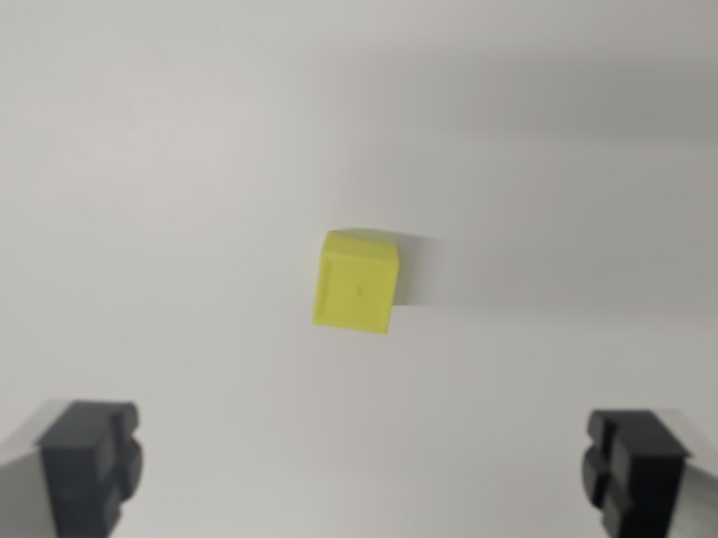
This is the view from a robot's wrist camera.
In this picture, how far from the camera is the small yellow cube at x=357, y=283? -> 38 centimeters.
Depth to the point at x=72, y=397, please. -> 48 centimeters.
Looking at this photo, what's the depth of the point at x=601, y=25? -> 39 centimeters.
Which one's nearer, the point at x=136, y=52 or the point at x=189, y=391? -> The point at x=136, y=52.
